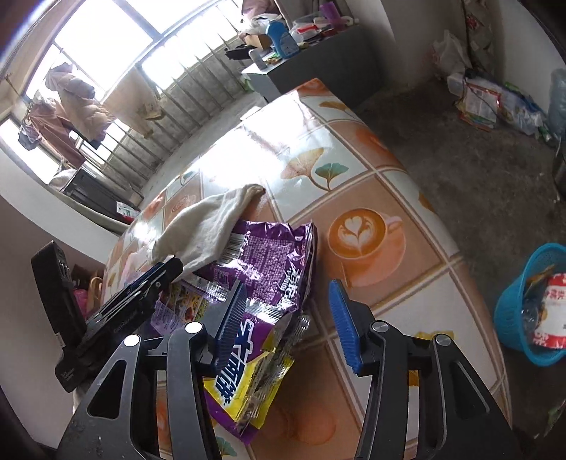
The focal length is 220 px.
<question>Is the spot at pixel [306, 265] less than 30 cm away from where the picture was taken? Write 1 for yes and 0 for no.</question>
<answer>1</answer>
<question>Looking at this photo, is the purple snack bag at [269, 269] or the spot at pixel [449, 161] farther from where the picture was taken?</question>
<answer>It's the spot at pixel [449, 161].</answer>
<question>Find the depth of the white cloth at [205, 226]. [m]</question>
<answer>It's roughly 0.242 m from the lens.</answer>
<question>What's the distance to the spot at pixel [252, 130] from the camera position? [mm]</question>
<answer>It's roughly 313 mm from the lens.</answer>
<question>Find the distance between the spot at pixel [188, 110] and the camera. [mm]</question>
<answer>It's 1833 mm away.</answer>
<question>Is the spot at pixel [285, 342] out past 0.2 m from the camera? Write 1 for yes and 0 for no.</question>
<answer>0</answer>
